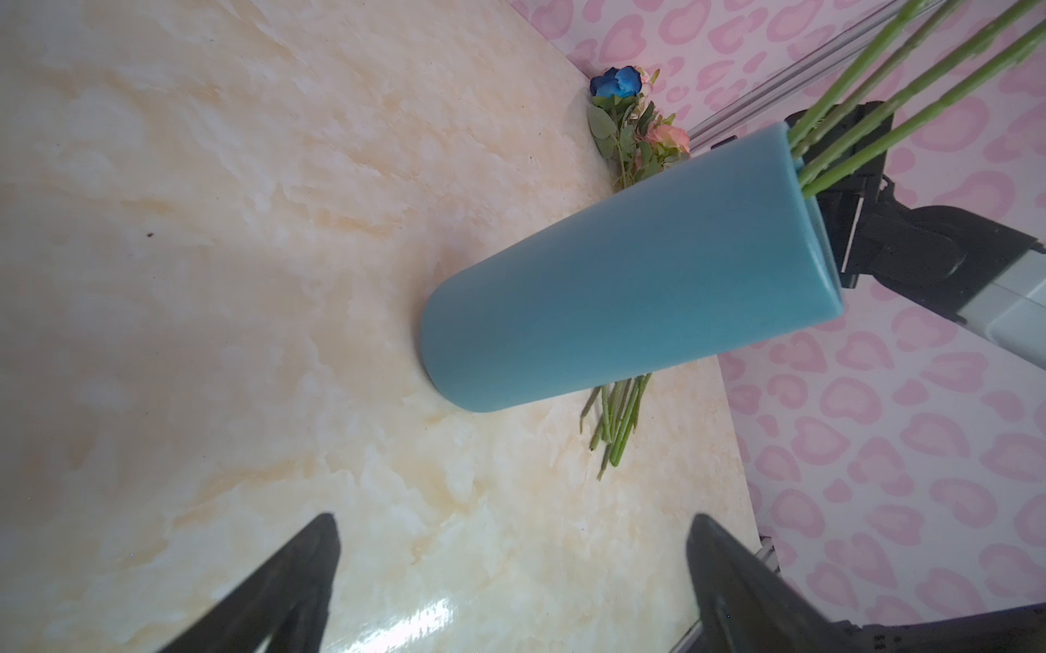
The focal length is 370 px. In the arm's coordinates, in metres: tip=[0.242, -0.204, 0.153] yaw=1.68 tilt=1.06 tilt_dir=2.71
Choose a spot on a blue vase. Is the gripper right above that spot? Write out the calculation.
Blue vase: pixel (692, 268)
Spot straight below the gripper: (316, 512)
Error right in the image ≈ 0.058 m
Error up in the image ≈ 0.081 m
Image right, in the arm's axes = (cos(yaw), sin(yaw)) = (cos(1.68), sin(1.68)) = (-0.109, 0.994)
Image up, in the arm's axes = (-sin(yaw), cos(yaw)) = (-0.994, -0.109)
Move = error right · image right + error up · image up = 0.058 · (-0.109, 0.994) + 0.081 · (-0.994, -0.109) = (-0.087, 0.049) m
Goal = tip + move = (0.242, -0.204) + (-0.087, 0.049) = (0.155, -0.155) m
Distance to move = √((-0.087)² + 0.049²) = 0.100 m
Lined up (within 0.02 m)? 0.100 ≥ 0.02, so no
